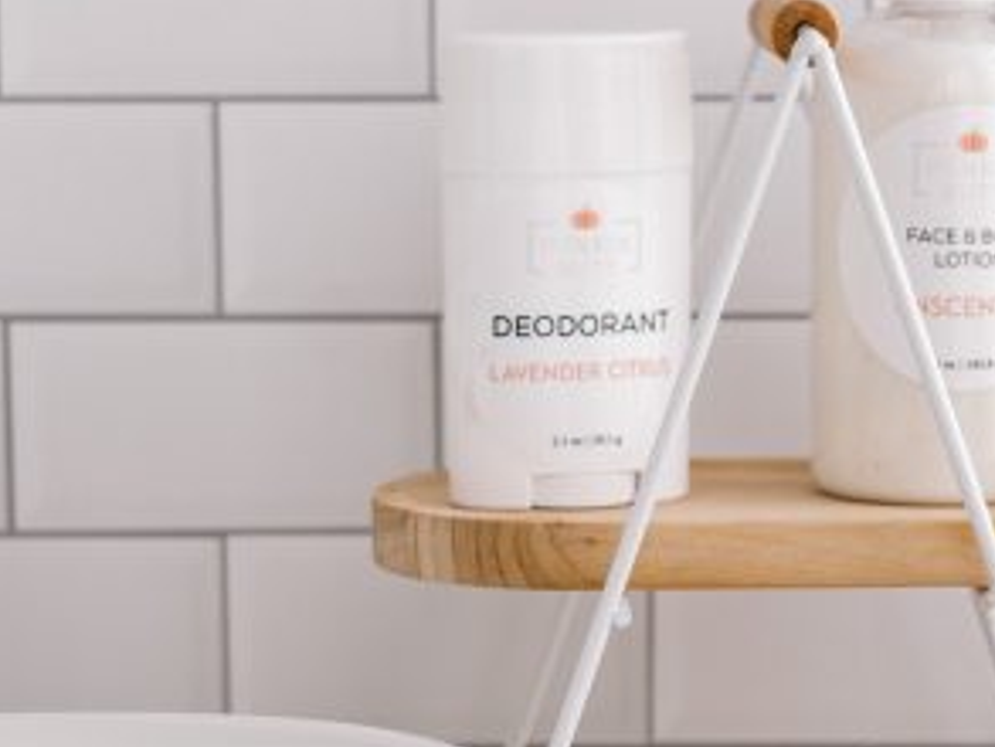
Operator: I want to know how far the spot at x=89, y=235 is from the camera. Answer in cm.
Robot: 122.0 cm.
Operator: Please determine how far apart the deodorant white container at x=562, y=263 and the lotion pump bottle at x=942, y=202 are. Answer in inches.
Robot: 3.6 in.
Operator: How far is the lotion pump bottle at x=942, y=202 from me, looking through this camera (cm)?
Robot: 109.7 cm.
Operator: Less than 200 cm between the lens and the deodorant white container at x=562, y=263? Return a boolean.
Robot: True
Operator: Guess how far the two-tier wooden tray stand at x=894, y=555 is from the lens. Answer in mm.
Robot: 1076 mm.
